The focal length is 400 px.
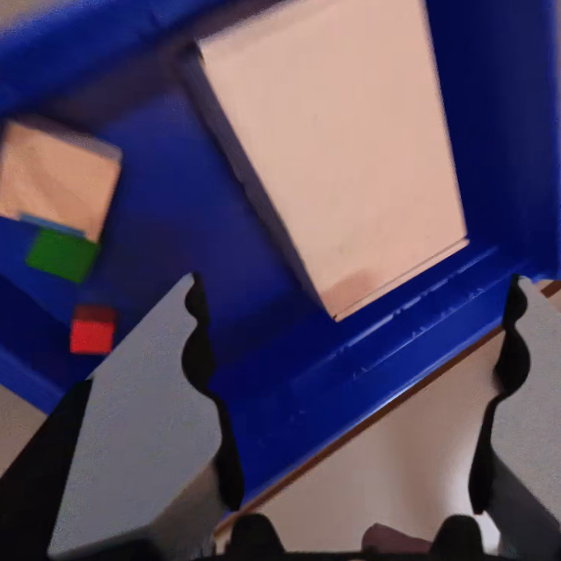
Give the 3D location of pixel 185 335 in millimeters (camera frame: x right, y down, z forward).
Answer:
(-22, 14, 103)

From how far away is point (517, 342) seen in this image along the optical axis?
8.8cm

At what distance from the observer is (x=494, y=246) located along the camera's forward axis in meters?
0.270

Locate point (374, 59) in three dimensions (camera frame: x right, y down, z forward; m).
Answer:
(0.046, -0.103, 0.191)

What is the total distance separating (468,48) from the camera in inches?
8.12

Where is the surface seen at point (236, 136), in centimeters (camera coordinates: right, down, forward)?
(-1.8, -6.5, 19.5)

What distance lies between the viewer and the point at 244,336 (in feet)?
0.993

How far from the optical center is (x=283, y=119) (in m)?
0.194

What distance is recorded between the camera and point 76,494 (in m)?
0.069

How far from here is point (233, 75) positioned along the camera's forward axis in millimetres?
182

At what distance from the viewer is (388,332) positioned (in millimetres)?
260

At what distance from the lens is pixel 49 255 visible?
22.3 cm
